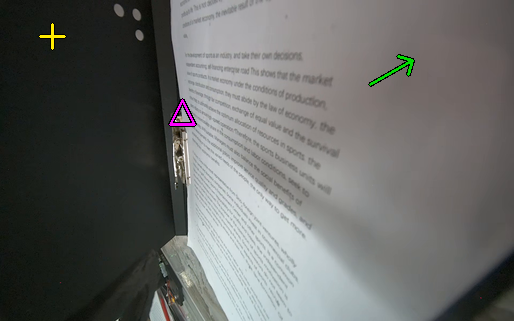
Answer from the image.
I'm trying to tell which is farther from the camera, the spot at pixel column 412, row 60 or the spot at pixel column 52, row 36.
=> The spot at pixel column 52, row 36.
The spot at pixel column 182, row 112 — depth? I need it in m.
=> 0.186m.
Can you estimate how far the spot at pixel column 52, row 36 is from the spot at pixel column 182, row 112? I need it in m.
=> 0.097m.
